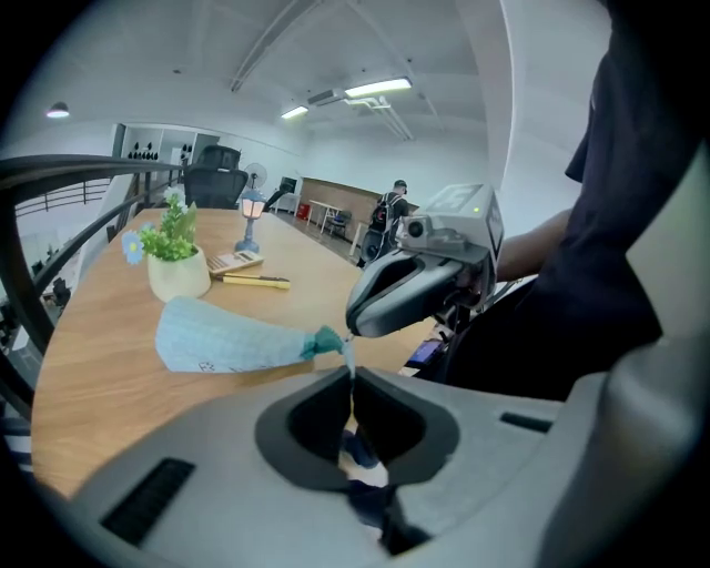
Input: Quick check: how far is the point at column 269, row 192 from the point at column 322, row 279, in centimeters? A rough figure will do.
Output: 560 cm
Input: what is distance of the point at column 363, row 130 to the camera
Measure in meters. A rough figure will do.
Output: 3.48 m
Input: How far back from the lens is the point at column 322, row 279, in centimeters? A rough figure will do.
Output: 47 cm
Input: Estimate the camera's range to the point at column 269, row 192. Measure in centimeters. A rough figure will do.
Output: 453 cm
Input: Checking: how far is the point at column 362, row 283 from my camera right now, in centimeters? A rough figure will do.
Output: 16 cm
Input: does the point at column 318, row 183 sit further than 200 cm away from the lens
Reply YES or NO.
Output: YES
